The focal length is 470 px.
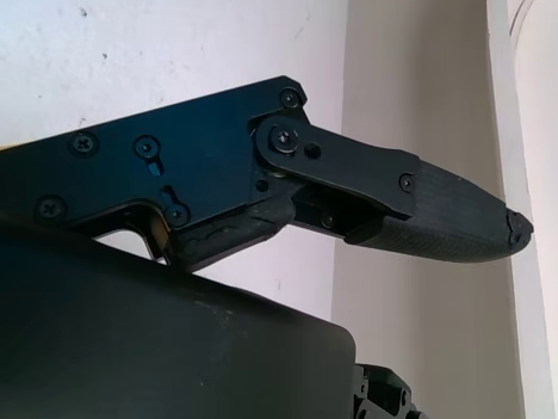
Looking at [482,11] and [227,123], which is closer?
[227,123]

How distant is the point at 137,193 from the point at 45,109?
0.21m

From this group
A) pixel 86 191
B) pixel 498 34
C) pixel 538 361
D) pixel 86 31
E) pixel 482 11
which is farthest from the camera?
pixel 482 11

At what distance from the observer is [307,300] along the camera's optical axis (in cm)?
59.4

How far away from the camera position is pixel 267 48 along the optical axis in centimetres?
53.2

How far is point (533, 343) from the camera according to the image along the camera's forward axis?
1.958 feet

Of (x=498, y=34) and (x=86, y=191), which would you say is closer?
(x=86, y=191)

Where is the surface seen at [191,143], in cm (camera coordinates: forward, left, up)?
(8.5, 1.6, 1.2)

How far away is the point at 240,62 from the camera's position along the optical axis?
1.535ft

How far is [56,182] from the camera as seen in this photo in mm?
76

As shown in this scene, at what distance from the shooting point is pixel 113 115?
0.30m

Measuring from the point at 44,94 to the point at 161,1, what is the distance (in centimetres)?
14.1

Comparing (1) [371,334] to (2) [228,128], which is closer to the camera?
(2) [228,128]

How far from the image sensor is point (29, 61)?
25.1cm

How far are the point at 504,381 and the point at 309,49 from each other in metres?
0.54

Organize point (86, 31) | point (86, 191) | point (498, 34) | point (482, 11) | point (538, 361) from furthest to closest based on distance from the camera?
1. point (482, 11)
2. point (498, 34)
3. point (538, 361)
4. point (86, 31)
5. point (86, 191)

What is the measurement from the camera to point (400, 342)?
2.238 feet

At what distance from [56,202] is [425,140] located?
35.09 inches

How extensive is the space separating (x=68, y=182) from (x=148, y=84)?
0.923 feet

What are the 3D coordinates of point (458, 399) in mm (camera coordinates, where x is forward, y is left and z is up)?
(647, -257, -272)

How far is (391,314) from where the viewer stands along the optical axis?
69.1 centimetres

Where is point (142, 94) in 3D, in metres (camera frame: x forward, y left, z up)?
(0.332, 0.094, 0.079)

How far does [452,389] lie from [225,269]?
429 millimetres
